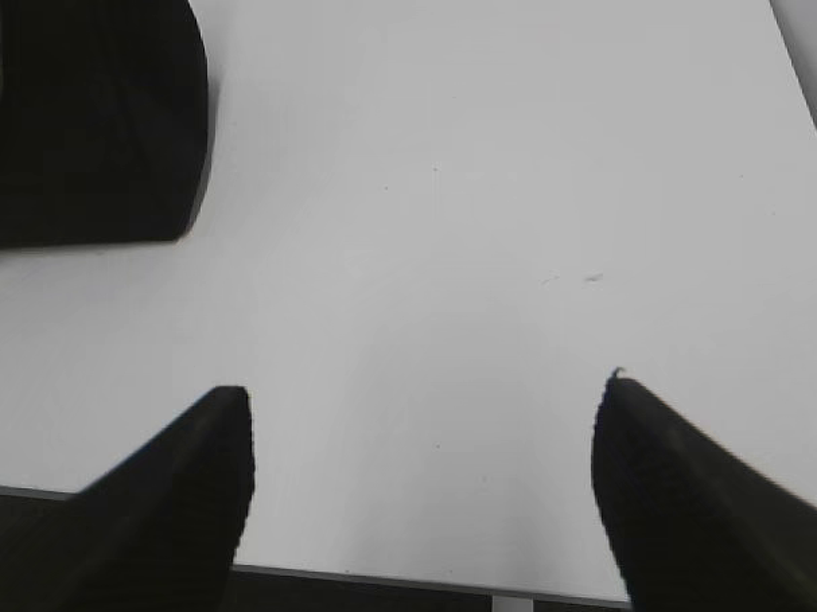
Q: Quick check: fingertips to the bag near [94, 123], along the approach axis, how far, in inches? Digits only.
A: 9.0
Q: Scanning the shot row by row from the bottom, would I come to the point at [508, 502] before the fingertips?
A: yes
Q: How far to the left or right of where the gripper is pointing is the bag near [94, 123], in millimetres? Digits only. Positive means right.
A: -154
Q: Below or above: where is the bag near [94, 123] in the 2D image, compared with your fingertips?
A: above
